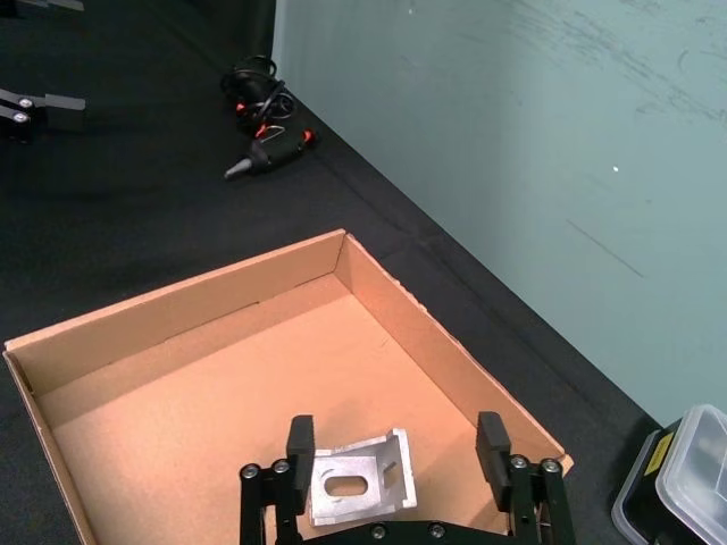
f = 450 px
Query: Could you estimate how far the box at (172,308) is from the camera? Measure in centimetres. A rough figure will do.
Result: Close to 25 cm.
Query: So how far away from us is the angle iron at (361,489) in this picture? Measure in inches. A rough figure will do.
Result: That's 9 in.
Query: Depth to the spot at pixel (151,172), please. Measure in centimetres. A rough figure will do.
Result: 36 cm from the camera.
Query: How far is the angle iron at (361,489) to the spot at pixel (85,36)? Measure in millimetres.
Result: I get 549 mm.
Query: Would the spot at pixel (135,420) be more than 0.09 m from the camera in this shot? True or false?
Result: True
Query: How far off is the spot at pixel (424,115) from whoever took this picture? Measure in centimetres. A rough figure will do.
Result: Approximately 74 cm.
